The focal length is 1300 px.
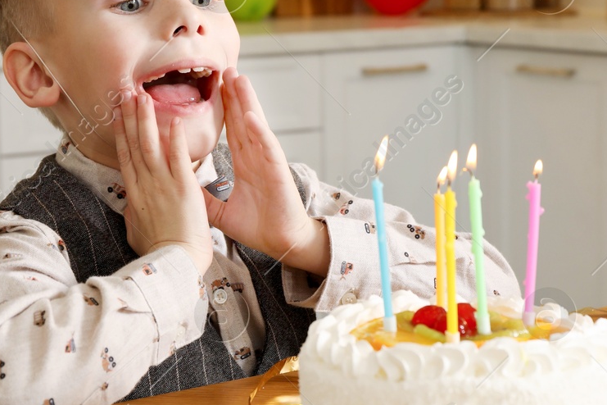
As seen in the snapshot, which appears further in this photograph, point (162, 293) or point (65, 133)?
point (65, 133)

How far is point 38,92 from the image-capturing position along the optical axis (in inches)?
46.8

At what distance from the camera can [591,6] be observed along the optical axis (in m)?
3.58

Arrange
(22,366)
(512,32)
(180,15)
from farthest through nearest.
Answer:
(512,32) → (180,15) → (22,366)

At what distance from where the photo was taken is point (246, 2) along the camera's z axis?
3254 mm

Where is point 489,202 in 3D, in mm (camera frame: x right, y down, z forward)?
(463, -1, 3224)

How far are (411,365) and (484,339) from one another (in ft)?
0.17

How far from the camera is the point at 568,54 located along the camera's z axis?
2.87 metres

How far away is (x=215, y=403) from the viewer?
0.90 m

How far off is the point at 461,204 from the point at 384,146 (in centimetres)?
238

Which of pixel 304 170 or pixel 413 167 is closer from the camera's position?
pixel 304 170

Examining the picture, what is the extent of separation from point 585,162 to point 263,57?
2.52ft

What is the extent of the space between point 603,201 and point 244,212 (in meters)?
1.93

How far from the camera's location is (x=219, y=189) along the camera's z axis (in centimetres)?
126

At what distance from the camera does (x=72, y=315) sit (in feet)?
3.00

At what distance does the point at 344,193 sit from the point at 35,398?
17.5 inches

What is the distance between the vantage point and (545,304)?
0.78 metres

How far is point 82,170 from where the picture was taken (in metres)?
1.19

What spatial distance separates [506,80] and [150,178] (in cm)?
210

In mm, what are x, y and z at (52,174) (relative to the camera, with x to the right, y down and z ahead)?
(-224, -26, 1181)

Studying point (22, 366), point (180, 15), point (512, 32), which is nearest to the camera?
point (22, 366)

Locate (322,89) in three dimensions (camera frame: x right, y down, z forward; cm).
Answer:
(4, -25, 293)

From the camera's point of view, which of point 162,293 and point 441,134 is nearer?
point 162,293
